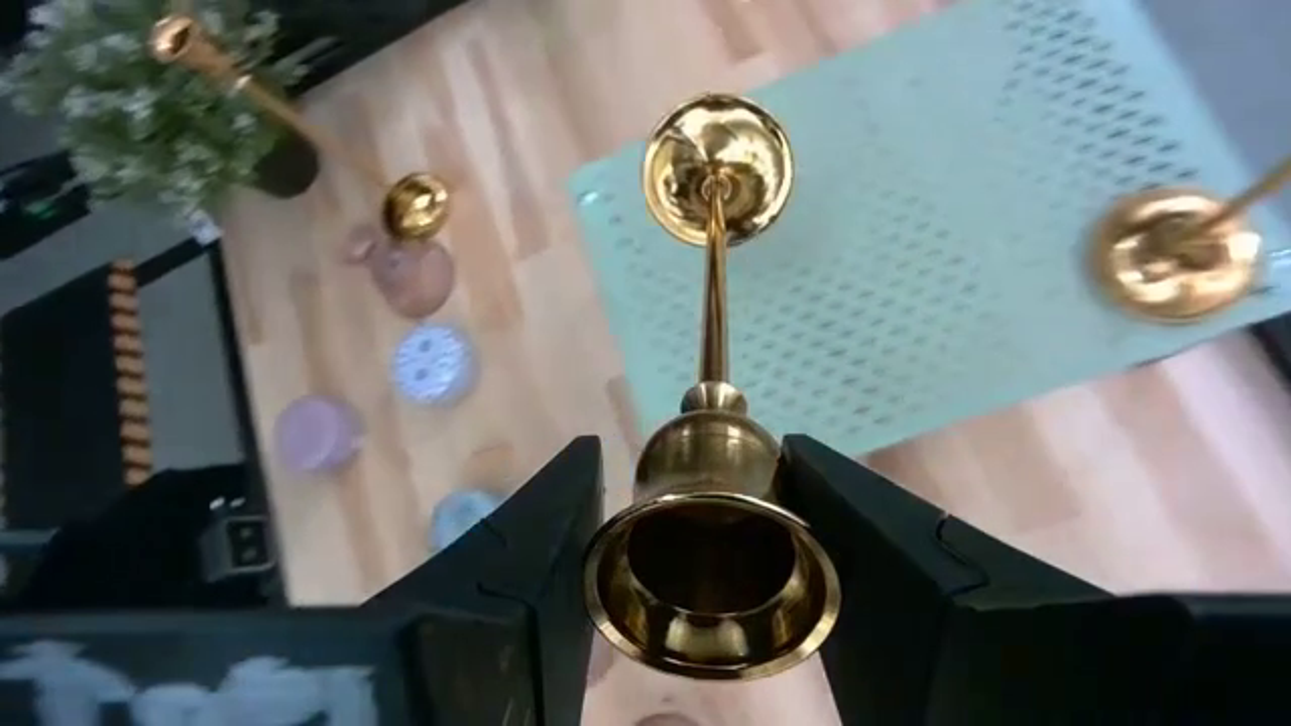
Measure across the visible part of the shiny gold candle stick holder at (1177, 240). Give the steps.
Physical span ≈ 6.0 cm
Edges: (1185, 190), (1214, 312)
Apparent span = √((1214 − 1185)² + (312 − 190)²) = 125 px
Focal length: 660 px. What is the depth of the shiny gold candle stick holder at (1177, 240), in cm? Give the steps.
Distance from the camera = focal length × physical span ÷ apparent span = 660 × 6.0 ÷ 125 = 31.7 cm
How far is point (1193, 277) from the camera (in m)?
0.299
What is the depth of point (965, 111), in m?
0.357
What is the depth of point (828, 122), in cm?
37.5
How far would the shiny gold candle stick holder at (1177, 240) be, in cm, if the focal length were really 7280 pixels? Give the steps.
Distance from the camera = focal length × physical span ÷ apparent span = 7280 × 6.0 ÷ 125 = 349.4 cm
